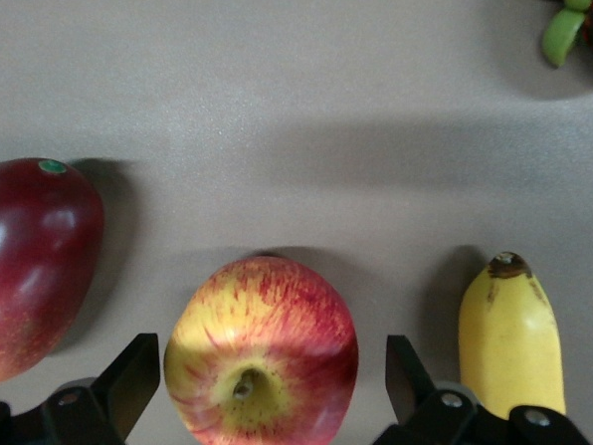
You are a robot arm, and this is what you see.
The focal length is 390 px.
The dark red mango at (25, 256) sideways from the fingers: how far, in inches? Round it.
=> 4 in left, more or less.
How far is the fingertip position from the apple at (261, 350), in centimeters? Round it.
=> 4 cm away.
